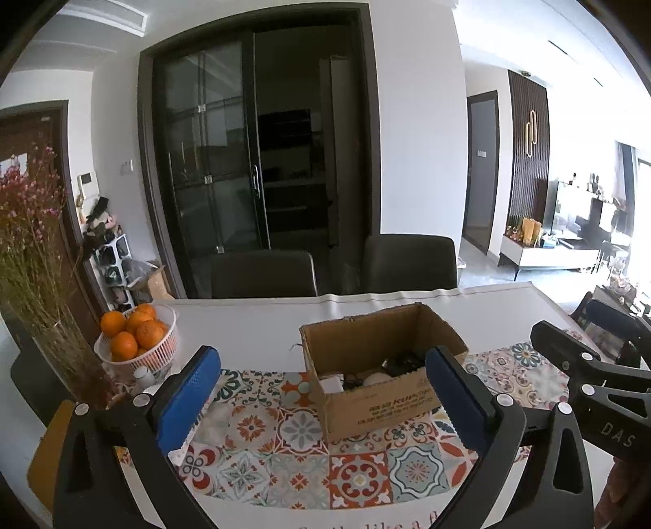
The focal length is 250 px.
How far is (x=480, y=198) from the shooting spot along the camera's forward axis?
3.16 m

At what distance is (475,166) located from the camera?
9.985 feet

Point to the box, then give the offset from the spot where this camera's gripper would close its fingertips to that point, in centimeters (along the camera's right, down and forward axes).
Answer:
[379,403], offset (8.0, 14.4, 18.4)

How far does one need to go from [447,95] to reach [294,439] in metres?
1.78

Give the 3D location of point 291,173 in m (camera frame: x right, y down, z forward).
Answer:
(-0.406, -1.361, 3.089)

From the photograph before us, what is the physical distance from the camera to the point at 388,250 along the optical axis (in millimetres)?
912

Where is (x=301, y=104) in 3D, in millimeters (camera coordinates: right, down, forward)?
(-245, -2001, 2408)

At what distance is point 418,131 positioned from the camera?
4.037 feet

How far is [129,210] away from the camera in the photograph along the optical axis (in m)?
1.41

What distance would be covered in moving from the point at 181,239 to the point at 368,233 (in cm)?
135.5

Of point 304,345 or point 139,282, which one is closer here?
point 304,345

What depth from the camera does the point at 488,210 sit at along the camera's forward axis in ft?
10.35

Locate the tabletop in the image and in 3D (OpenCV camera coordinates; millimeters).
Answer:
(252, 326), at (-189, 133, 651)

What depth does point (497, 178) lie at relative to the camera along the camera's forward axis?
2261 millimetres

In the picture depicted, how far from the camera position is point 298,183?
315.4cm

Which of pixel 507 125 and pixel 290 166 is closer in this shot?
pixel 507 125

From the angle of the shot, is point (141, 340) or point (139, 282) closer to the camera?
point (141, 340)

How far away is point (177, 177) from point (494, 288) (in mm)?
1931

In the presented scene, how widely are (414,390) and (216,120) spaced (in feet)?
5.69
